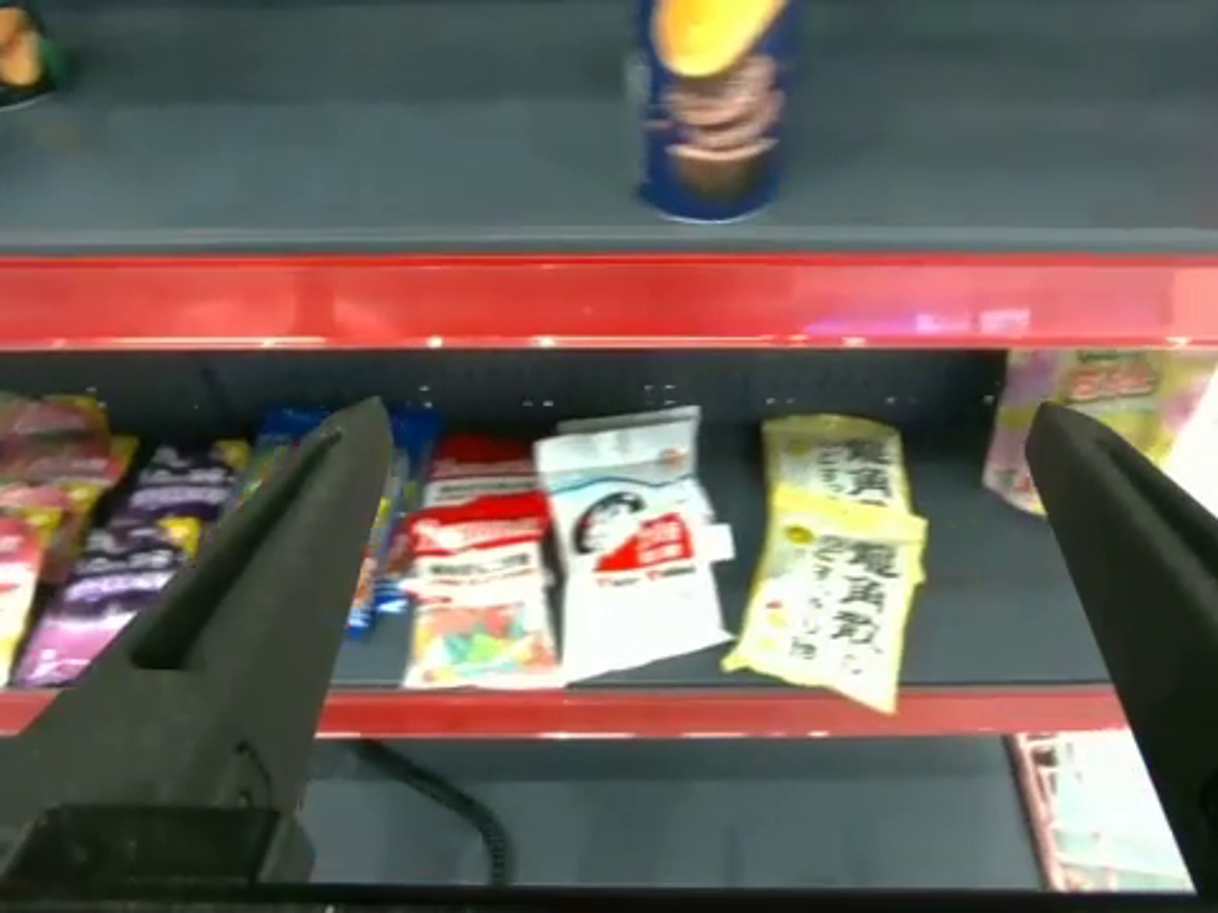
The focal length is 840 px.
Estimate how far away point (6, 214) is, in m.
0.374
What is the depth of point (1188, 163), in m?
0.399
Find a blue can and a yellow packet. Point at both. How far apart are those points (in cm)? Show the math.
Blue can: at (714, 41), depth ≈ 31.0 cm
Yellow packet: at (838, 569), depth ≈ 71.4 cm
Gap across the image ≈ 28.6 cm
Depth gap = 71.4 − 31.0 = 40.4 cm
Total distance = √(gap across the image² + depth gap²) = √(28.6² + 40.4²) = 49.5 cm
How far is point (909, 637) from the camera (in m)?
0.704
